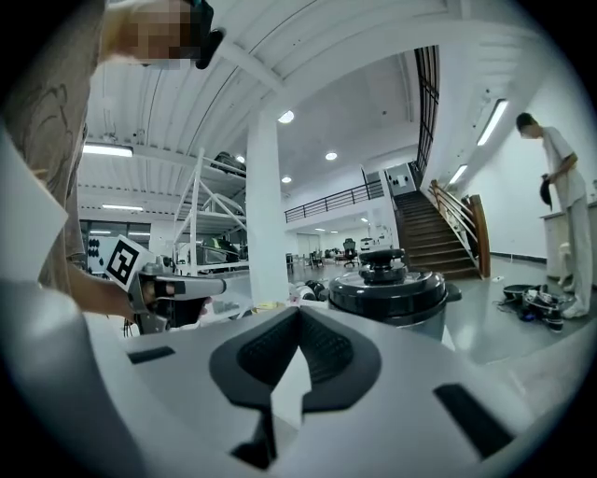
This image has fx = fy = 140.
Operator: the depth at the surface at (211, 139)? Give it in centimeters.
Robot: About 175.0 cm.
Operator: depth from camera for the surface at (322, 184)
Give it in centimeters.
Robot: 754.8 cm from the camera.
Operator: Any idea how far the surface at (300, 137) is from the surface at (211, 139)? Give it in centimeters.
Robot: My estimate is 441.7 cm.
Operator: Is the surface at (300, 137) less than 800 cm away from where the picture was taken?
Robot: yes
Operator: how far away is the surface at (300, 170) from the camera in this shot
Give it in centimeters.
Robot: I'd estimate 730.9 cm.
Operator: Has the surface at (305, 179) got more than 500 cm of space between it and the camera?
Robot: yes
